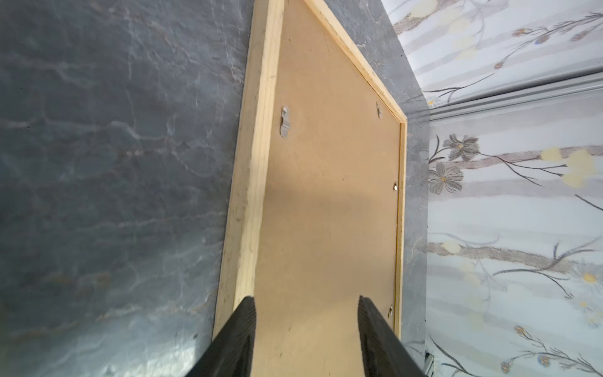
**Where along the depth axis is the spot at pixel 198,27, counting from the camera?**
Close to 0.129 meters.

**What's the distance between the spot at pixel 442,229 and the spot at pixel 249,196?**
0.732 meters

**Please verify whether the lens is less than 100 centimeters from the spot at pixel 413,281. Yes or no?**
Yes

